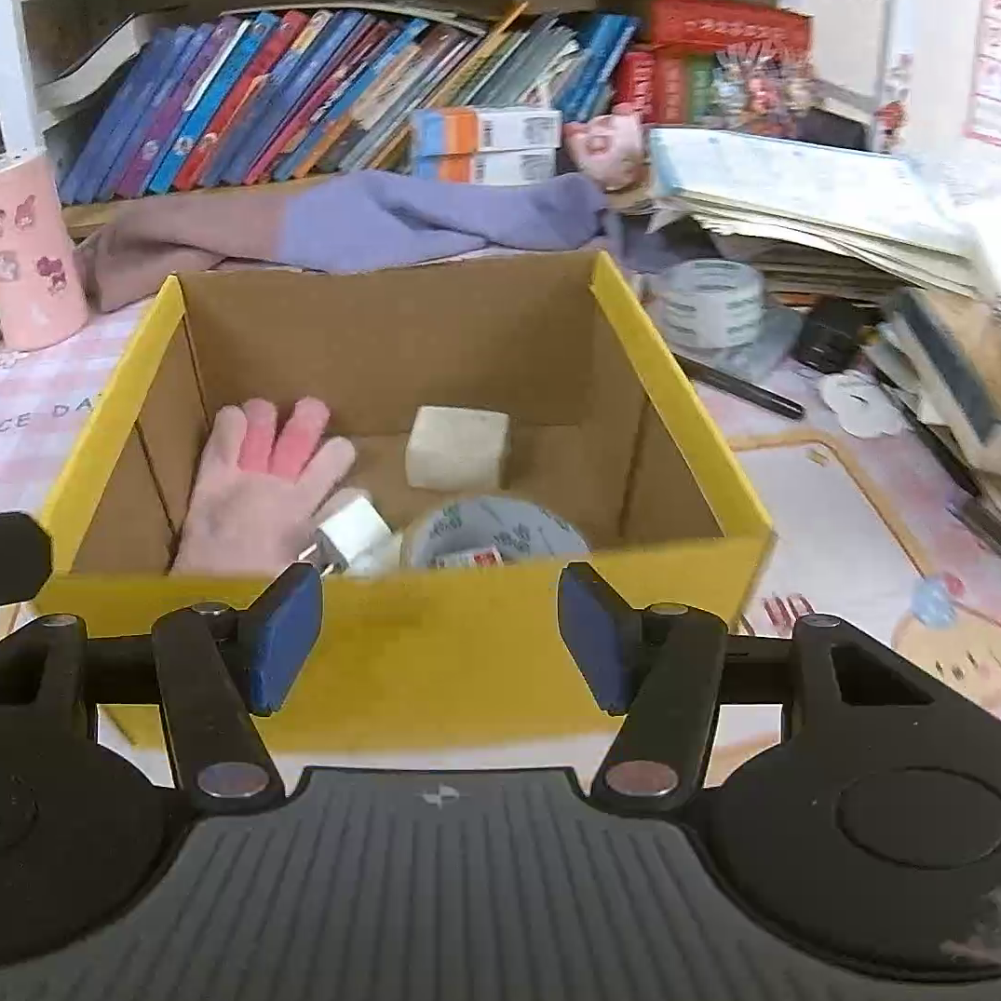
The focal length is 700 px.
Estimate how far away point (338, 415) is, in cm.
41.4
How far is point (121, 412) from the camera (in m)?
0.271
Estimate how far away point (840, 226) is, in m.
0.461
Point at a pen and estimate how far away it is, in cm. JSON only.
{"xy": [739, 385], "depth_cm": 45.0}
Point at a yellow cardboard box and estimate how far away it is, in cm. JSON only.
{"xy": [423, 631], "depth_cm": 20.5}
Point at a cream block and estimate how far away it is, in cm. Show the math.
Position in the image: (457, 447)
Opposite edges: (406, 447), (506, 455)
Size in pixels = √((506 - 406)² + (455 - 447)²) = 100 px
Real size ≈ 5.4 cm
Depth = focal length × real size / size in pixels = 700 × 5.4 / 100 = 37.8 cm
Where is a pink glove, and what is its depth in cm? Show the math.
Position in the image: (264, 482)
Opposite edges: (197, 472), (323, 506)
Size in pixels = √((323 - 197)² + (506 - 472)²) = 131 px
Real size ≈ 7.3 cm
Depth = focal length × real size / size in pixels = 700 × 7.3 / 131 = 39.0 cm
